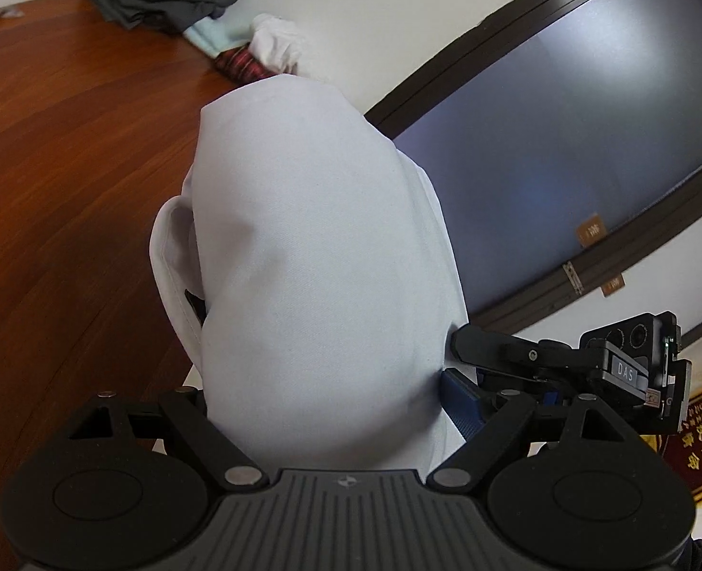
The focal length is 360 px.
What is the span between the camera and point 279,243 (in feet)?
0.342

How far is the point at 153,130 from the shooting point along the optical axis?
1.203ft

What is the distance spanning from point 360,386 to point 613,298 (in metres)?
1.590

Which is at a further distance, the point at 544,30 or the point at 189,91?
the point at 544,30

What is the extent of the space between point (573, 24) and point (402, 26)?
552 mm

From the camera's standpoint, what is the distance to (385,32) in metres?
0.720

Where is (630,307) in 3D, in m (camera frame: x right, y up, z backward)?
(1.235, -0.096, -1.217)

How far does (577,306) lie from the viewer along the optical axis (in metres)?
1.304

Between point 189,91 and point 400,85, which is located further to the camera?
point 400,85

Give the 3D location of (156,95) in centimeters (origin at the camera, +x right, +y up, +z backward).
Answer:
(-28.0, 27.4, -40.5)

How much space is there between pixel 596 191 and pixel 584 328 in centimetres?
63.0

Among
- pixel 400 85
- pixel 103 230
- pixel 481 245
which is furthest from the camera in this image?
pixel 481 245

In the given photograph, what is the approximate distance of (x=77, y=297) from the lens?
0.697 feet

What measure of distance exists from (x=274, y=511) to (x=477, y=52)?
1103mm

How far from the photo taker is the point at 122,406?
0.081 m

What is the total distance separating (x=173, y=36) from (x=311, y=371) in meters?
0.757

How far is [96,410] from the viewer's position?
7.5 centimetres

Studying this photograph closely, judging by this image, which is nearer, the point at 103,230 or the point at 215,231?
the point at 215,231

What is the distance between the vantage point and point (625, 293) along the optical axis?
1201mm

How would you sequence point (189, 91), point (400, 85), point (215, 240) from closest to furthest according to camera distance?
point (215, 240)
point (189, 91)
point (400, 85)

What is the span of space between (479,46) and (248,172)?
102.7cm

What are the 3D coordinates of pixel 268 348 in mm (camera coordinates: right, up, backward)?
(-24, -18, -100)

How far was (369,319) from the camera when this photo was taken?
0.380 ft
